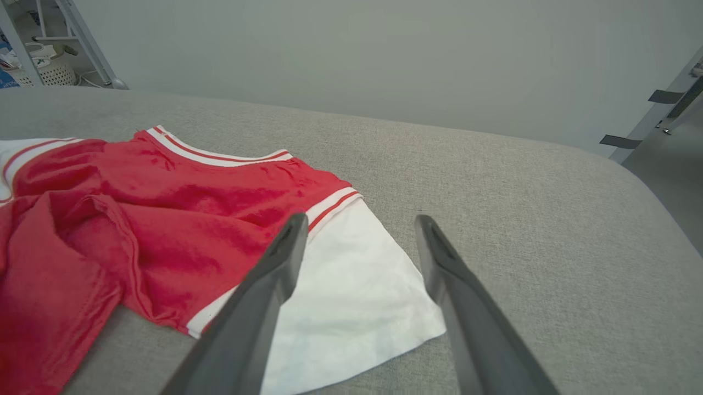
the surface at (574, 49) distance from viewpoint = 39.2 centimeters
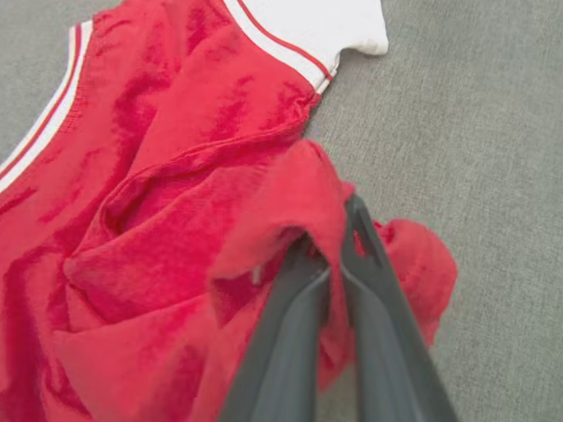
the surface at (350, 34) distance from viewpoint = 23.7 centimeters
